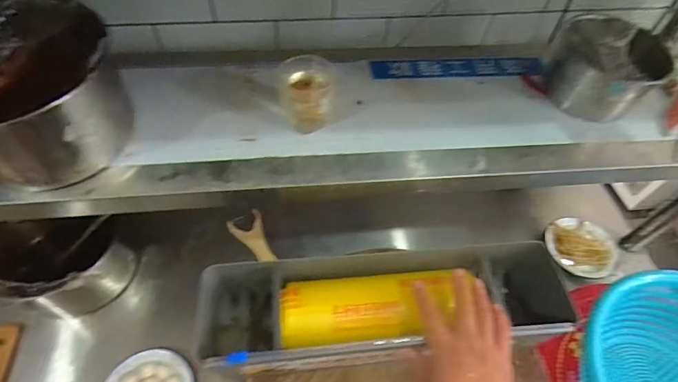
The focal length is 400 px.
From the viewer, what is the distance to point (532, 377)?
1.883 ft

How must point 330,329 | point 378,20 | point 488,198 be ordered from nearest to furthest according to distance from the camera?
point 330,329 → point 378,20 → point 488,198

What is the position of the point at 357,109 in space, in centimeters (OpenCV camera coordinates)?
(2.8, -12.2, 59.5)

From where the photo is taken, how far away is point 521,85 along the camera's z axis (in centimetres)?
63.2

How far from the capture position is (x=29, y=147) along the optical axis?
1.585 ft

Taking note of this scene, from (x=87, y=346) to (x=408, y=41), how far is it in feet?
2.824

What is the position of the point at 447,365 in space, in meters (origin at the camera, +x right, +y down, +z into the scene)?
(0.124, 0.198, 0.454)

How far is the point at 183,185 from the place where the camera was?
51.0cm

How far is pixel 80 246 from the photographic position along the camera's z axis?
71.5cm

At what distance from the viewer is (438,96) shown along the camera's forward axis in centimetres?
63.3

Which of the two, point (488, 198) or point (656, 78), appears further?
point (488, 198)

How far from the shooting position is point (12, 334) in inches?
25.30

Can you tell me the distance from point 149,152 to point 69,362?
535 millimetres

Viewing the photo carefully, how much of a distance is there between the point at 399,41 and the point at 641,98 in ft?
1.278

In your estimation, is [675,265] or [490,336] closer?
[490,336]

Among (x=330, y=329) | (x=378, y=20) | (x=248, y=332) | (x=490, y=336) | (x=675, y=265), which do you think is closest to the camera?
(x=490, y=336)

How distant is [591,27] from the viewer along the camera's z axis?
0.579 metres

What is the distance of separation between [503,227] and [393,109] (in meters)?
0.513

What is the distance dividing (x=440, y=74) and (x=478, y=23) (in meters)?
0.199

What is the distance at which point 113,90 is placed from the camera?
519 millimetres

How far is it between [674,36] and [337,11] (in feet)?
1.924

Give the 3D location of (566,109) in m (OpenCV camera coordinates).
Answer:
(0.356, -0.127, 0.623)

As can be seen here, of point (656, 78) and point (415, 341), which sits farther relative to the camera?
point (656, 78)
